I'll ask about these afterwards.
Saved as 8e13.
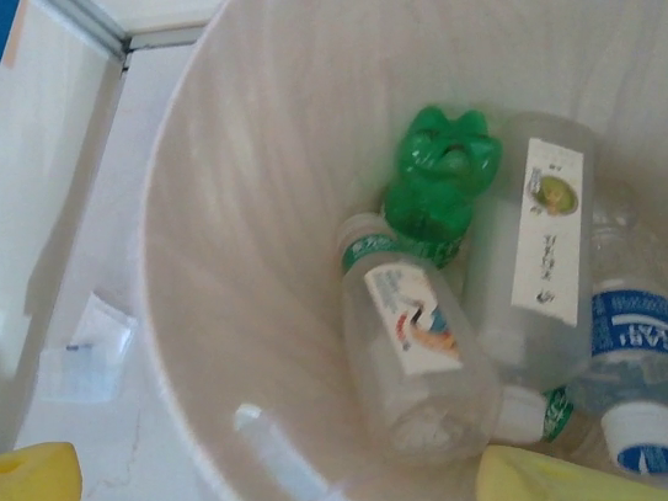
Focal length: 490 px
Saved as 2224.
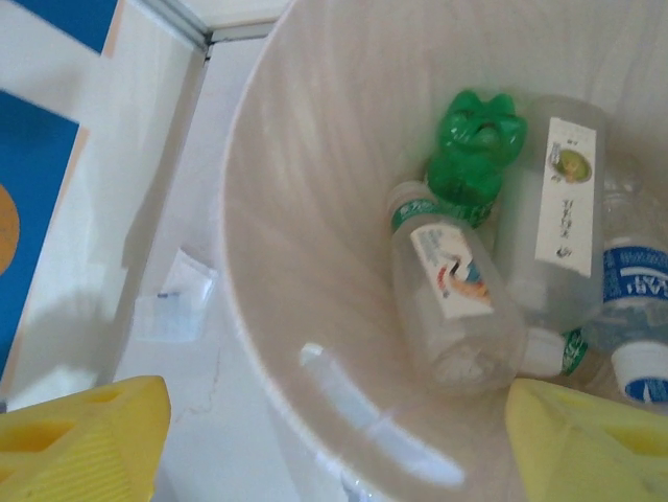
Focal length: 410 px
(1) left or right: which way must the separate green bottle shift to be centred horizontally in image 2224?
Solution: left
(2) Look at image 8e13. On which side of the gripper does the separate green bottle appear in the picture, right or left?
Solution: right
